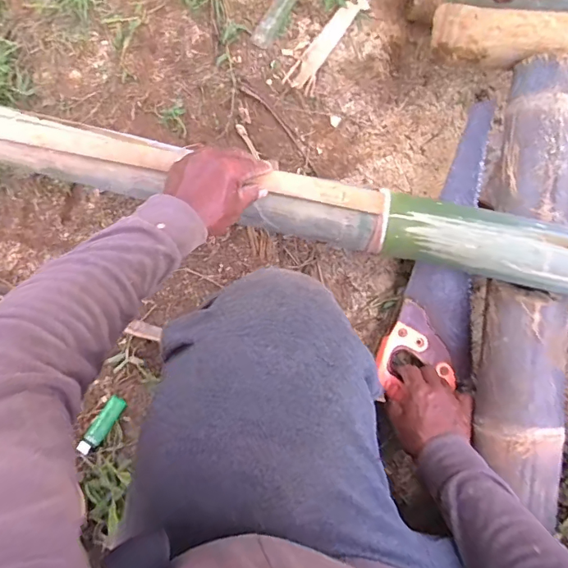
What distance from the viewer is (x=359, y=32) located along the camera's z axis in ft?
2.587

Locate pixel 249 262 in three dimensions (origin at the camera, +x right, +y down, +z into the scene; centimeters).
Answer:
(-5.4, -3.7, 72.1)

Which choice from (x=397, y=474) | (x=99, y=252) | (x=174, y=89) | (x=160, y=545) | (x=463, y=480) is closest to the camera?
(x=160, y=545)

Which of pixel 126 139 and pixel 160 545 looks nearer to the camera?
pixel 160 545

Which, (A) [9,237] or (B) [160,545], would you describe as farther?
(A) [9,237]

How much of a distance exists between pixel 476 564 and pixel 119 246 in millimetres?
433

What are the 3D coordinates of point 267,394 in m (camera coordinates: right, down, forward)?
(-0.010, 0.062, 0.278)

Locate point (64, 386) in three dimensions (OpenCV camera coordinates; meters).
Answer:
(-0.140, 0.063, 0.301)

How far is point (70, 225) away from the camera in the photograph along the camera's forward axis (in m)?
0.728

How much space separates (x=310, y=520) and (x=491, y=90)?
0.768 m

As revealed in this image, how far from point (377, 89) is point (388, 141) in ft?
0.340

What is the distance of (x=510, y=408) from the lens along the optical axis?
1.895ft

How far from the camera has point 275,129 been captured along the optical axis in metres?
0.752

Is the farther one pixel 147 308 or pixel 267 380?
pixel 147 308

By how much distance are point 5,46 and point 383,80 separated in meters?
0.670

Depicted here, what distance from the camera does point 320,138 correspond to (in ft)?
2.474

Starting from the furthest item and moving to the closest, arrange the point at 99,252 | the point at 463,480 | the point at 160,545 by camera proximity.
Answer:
the point at 463,480 → the point at 99,252 → the point at 160,545

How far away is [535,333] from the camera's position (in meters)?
0.577

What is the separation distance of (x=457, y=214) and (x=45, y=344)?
1.450 feet

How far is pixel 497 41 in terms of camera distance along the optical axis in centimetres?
63.4

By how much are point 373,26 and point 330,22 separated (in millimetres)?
80

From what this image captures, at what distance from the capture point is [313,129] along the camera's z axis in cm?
75.5

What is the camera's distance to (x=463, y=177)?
2.158 ft
